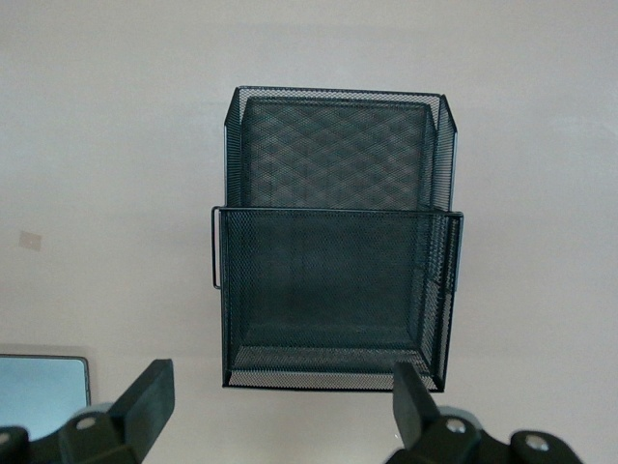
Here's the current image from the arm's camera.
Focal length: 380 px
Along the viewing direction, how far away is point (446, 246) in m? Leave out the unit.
0.406
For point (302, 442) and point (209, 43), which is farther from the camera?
point (302, 442)
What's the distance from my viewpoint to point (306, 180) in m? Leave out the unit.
0.518
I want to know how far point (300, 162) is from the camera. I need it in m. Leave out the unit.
0.514
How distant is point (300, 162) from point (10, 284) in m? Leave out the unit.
0.461
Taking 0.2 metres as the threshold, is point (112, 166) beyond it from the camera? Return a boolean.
True
